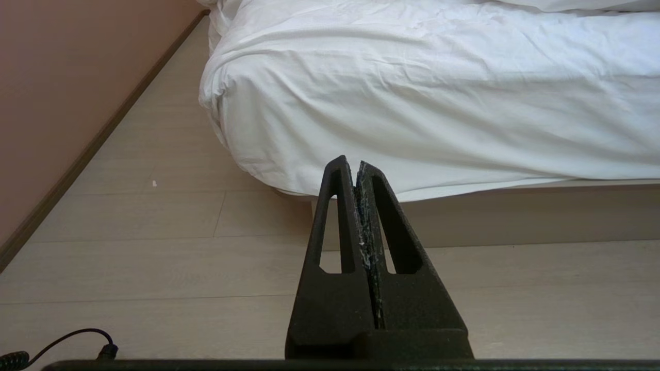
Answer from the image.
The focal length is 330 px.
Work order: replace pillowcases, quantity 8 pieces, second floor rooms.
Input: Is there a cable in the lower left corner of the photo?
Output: Yes, a black one.
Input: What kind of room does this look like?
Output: It looks like a bedroom with a pale floor.
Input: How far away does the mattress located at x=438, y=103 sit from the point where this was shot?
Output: ~579 mm
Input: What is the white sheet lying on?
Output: The bed.
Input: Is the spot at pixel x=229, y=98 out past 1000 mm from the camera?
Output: nope
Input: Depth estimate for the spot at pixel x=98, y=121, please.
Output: ~1319 mm
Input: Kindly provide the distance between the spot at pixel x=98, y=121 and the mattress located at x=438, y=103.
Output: ~1334 mm
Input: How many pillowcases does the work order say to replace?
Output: 8 pieces.
